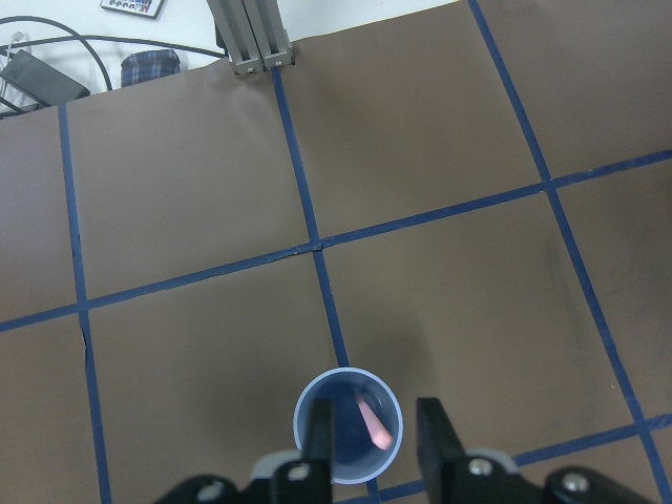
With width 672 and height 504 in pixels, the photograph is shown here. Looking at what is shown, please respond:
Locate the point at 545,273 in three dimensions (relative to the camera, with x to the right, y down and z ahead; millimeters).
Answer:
(197, 24, 471)

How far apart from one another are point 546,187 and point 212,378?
0.382 meters

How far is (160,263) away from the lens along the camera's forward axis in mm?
498

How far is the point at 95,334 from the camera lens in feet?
1.587

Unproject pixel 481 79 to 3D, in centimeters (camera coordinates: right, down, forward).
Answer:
(15.2, -18.5, 52.9)

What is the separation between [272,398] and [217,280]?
0.128m

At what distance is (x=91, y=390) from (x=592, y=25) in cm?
65.2

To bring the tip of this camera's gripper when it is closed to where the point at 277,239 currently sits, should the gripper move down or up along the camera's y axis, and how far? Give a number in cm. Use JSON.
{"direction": "up", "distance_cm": 6.9}

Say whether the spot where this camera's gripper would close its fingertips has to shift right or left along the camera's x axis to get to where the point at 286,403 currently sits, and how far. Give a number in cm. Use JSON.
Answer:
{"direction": "left", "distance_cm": 6.4}

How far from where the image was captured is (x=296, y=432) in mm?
351

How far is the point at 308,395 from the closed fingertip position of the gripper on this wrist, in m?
0.214

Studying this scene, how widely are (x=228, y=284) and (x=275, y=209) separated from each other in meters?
0.090

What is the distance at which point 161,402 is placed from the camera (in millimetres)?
463

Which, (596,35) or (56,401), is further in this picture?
(596,35)

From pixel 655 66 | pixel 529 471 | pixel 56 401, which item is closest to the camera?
pixel 529 471

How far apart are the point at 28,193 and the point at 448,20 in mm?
505

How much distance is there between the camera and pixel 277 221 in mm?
501

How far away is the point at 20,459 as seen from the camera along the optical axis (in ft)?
1.502

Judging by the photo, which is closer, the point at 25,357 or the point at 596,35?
the point at 25,357

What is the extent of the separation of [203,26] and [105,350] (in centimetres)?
43.7

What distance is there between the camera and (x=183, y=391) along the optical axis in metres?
0.464

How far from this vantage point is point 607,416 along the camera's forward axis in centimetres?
43.6

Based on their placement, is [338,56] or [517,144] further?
[338,56]

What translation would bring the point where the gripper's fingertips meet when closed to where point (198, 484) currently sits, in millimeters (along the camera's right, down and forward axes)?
(-41, -10, -56)

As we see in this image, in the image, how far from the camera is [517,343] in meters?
0.456

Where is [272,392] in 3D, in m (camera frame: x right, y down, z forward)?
(-0.066, 0.136, 0.459)

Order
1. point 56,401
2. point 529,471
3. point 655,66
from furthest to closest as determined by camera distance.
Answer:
point 655,66
point 56,401
point 529,471
